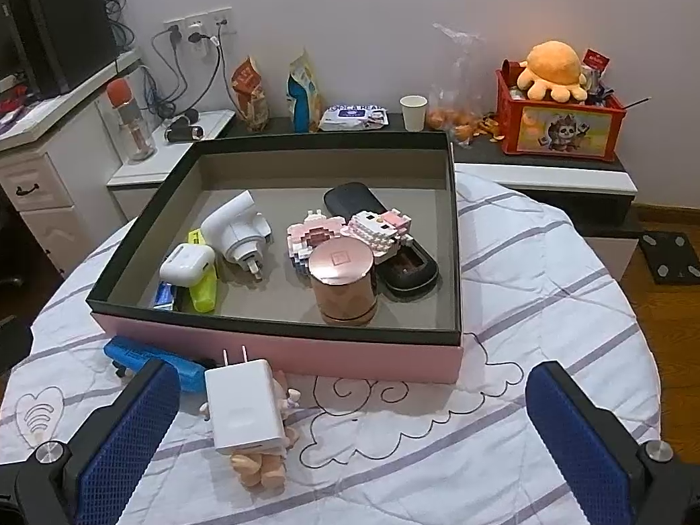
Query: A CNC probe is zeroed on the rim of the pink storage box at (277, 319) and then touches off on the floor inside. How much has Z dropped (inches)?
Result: 2.1 in
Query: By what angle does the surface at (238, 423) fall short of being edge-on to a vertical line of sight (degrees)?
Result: 82°
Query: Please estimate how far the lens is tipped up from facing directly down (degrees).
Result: 44°
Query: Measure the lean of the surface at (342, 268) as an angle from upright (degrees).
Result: 86°
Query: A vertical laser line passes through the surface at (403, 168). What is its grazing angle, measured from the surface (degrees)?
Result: 17°
